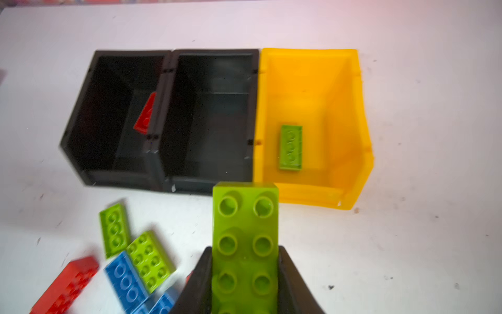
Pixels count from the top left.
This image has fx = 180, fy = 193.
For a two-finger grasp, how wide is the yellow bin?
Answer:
It measures about 12.1 cm.
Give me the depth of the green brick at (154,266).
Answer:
Roughly 22.3 cm.
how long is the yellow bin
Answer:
Probably 18.1 cm.
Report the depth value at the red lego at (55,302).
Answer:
Its depth is about 21.6 cm.
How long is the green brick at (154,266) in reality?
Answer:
Approximately 6.2 cm.
